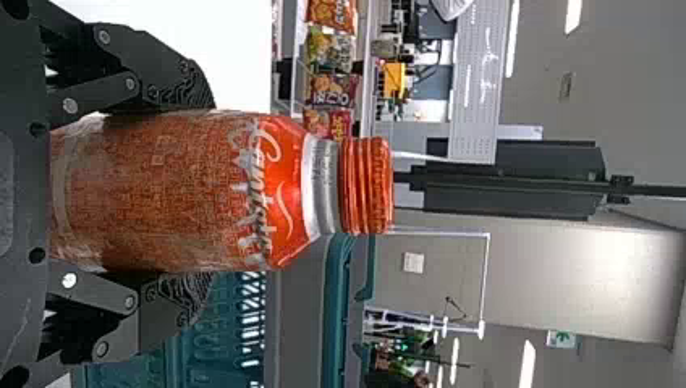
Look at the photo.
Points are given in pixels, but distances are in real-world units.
A straight line from pixel (591, 350) to pixel (432, 295) would be 1.71 m long.
A straight line from pixel (628, 83) to pixel (461, 20) would be 2.22 m long.
A straight line from pixel (589, 301) to pixel (478, 282) would be 0.66 m long.
